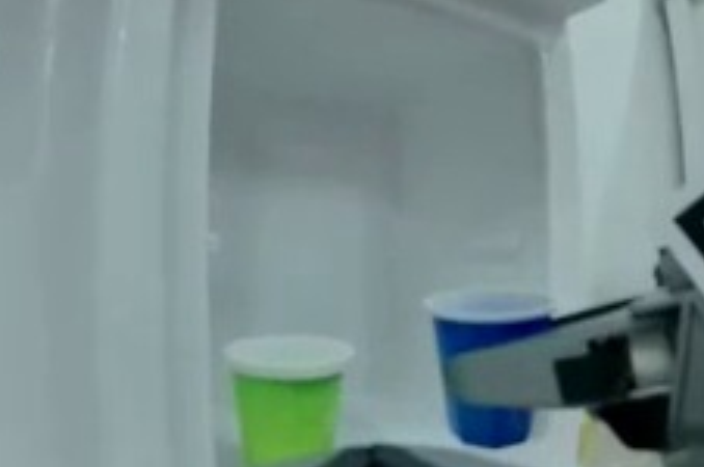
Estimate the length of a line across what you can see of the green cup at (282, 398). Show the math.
Physical size ~ 5.8 cm
Opposite edges: (233, 405), (341, 392)
Size in pixels = sqrt((341 - 233)**2 + (405 - 392)**2) = 109 px
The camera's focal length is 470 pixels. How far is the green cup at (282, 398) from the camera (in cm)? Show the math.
Depth = focal length * physical size / size in pixels = 470 * 5.8 / 109 = 25.0 cm
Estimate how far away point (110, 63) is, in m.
0.143
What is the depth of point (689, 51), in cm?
80.2
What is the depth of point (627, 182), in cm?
72.6
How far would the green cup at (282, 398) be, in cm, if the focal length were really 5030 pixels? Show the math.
Depth = focal length * physical size / size in pixels = 5030 * 5.8 / 109 = 267.7 cm
